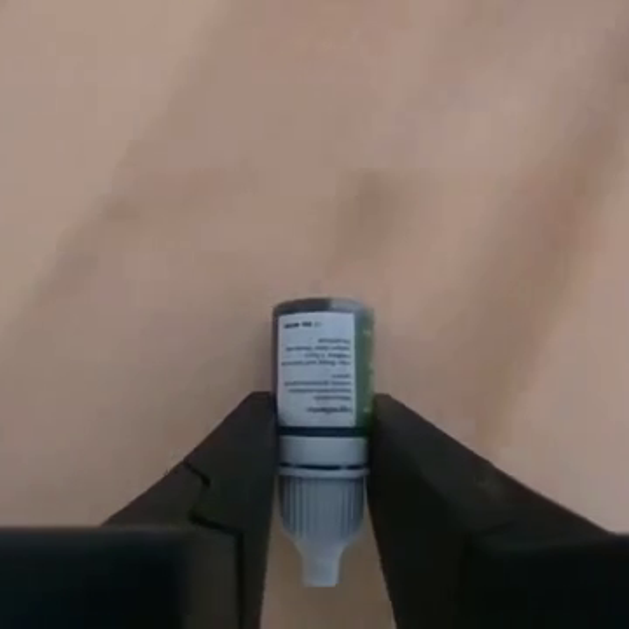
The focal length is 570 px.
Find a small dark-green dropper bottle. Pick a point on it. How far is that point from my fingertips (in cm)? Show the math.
Where the fingertips would meet: pixel (330, 416), depth ≈ 10.9 cm
Small dark-green dropper bottle: pixel (322, 357), depth ≈ 9.1 cm
Forward = object depth - fingertip depth = 9.1 - 10.9 = -1.8 cm
Right of the fingertips ≈ -0.3 cm
Down from the fingertips ≈ -1.2 cm
Straight-line distance = √(forward² + right² + down²) = √((-1.8)² + (-0.3)² + (-1.2)²) = 2.2 cm
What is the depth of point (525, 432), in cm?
11.1
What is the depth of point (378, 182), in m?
0.12
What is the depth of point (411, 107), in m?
0.13
